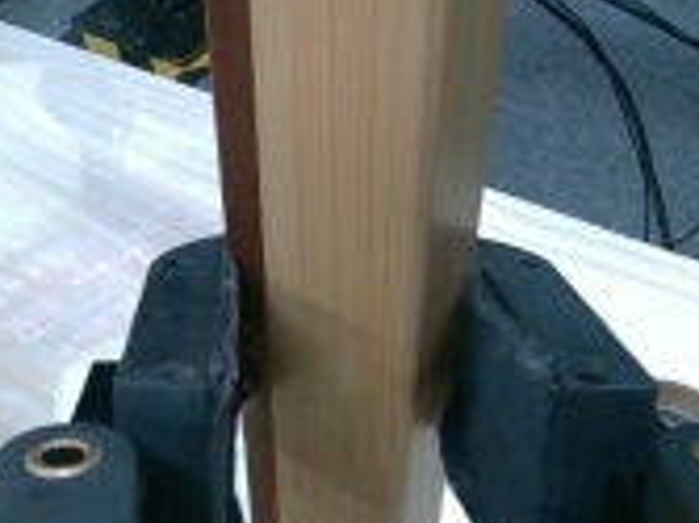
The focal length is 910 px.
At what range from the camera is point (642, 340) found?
0.351 metres

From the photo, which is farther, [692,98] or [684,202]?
[692,98]

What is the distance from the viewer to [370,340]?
0.088 metres

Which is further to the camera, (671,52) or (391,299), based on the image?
(671,52)

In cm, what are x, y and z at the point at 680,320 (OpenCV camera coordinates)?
(12.3, 2.2, 35.6)

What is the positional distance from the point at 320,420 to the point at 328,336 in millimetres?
11

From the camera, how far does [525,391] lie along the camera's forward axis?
80 mm

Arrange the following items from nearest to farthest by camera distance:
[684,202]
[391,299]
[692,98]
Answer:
[391,299], [684,202], [692,98]

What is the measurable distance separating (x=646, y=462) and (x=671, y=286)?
0.310 m

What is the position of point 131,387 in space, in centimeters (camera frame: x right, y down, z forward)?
(-1.7, 1.0, 7.1)

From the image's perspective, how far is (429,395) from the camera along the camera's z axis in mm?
93

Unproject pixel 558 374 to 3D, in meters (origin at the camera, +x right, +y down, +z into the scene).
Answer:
(0.017, 0.009, 0.076)

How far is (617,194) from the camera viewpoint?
4.354ft

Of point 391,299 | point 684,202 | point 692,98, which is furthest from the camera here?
point 692,98

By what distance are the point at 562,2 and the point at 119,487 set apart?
5.631ft

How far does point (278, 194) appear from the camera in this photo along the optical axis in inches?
3.31

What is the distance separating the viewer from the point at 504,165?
1.385 metres

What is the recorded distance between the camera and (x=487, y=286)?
0.095 m

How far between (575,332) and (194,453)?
0.116 ft

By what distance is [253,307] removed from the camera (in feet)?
0.307

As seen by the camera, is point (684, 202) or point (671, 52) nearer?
point (684, 202)

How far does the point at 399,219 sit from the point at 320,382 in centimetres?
2.3

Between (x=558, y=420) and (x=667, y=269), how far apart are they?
12.51 inches
